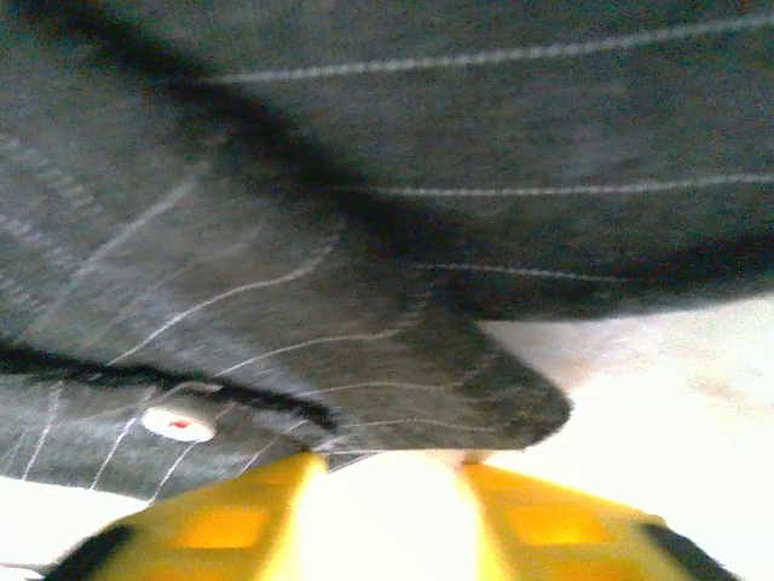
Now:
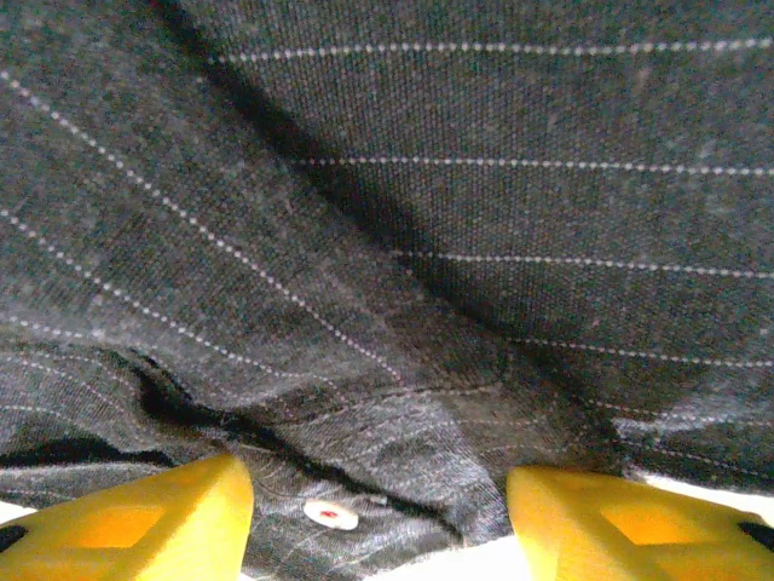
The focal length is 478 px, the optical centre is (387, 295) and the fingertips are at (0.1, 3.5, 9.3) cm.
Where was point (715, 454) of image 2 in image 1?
[596, 262]
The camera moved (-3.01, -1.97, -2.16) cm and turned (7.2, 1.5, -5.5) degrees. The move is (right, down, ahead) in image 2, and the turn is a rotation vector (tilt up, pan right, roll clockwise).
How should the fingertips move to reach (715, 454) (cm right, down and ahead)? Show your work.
Same point in image 1: (596, 262)
Lens distortion: small
Corrected for the turn = (596, 262) rotated by (-7.2, -1.5, 5.5) degrees = (581, 342)
Parallax in x = 581 - 715 = -134 px
Pixels from centre = 581 - 387 = 194 px
Depth = (focal length · move right - pixels from centre · move ahead) / parallax = (478 · (-3.01) - 194 · (-2.16)) / (-134) = (-1438.78 - (-419.04)) / (-134) = -1019.74 / (-134) = 7.6 cm
Right of the camera = (x - centre x) · depth / focal length = (715 - 387) · 7.6 / 478 = 5.2 cm
Down from the camera = (y - centre y) · depth / focal length = (454 - 295) · 7.6 / 478 = 2.5 cm
From the fingertips = (right, down, depth) - fingertips = (5.2, 2.5, 7.6) - (0.1, 3.5, 9.3) = (5.1, -1.0, -1.7) cm
If I closed now, would that point be between the fingertips? no
